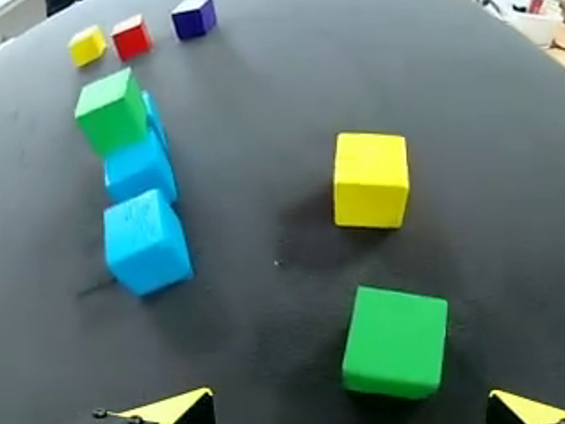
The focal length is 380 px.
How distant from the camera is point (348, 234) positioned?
0.168 meters

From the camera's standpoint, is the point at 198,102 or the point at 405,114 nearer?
the point at 405,114

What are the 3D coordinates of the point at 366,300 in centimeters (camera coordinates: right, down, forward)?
(2.7, 2.8, 11.6)

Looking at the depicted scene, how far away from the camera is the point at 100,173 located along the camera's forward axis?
0.224m

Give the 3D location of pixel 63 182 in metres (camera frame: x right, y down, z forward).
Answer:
(-0.152, -0.024, 0.227)

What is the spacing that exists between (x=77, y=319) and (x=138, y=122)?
101mm

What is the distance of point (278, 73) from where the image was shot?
0.260 meters

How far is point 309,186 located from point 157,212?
0.250 feet

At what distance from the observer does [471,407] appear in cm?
11.3

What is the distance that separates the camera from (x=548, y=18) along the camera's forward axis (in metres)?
1.558

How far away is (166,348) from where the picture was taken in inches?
5.78

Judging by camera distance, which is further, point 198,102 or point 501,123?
point 198,102

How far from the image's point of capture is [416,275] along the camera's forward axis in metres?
0.150

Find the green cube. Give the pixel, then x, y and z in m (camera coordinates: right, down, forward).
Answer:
(396, 341), at (0.034, 0.039, 0.106)

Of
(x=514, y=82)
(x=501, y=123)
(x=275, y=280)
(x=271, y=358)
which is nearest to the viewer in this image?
(x=271, y=358)

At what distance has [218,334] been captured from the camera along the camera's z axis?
148 mm

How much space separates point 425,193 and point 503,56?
0.186 meters

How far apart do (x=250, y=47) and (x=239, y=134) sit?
11.7 cm
